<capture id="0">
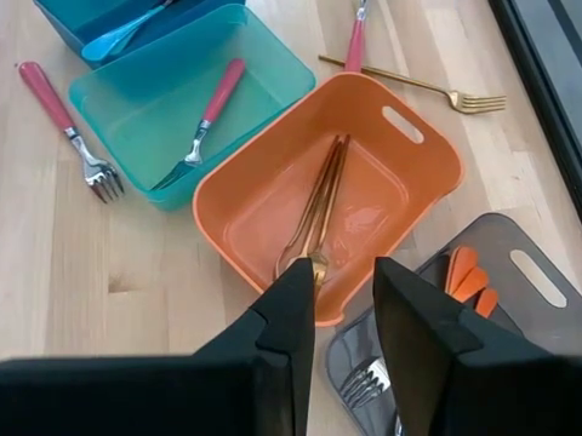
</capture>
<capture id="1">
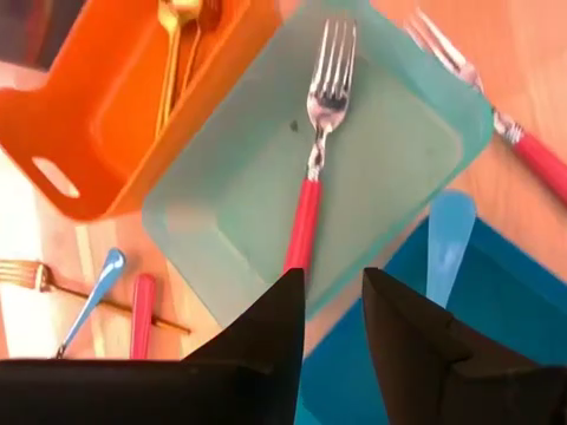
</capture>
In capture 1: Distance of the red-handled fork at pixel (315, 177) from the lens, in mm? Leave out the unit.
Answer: 254
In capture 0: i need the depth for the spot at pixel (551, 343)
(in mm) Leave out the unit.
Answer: 328
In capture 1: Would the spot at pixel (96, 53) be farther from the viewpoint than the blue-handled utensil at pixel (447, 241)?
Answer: yes
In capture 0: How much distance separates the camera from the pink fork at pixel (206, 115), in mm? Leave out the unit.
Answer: 383
